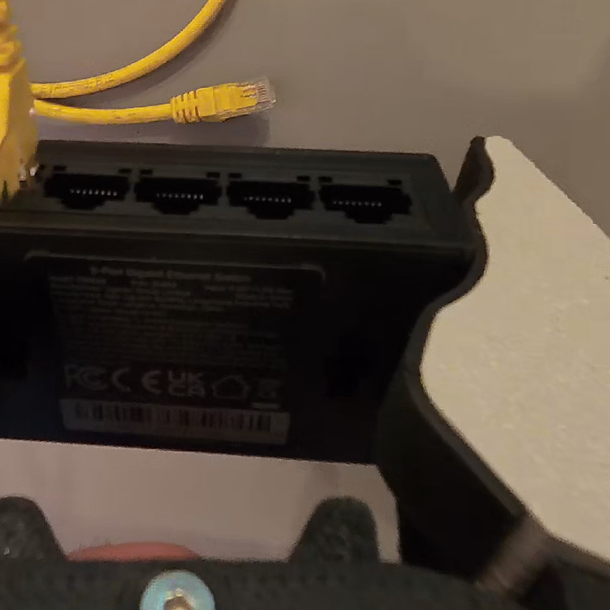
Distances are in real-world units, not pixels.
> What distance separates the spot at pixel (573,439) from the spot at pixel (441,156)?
around 19.7 centimetres
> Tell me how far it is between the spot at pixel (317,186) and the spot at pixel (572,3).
around 21.9 centimetres
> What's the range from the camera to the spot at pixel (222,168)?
around 9.6 centimetres
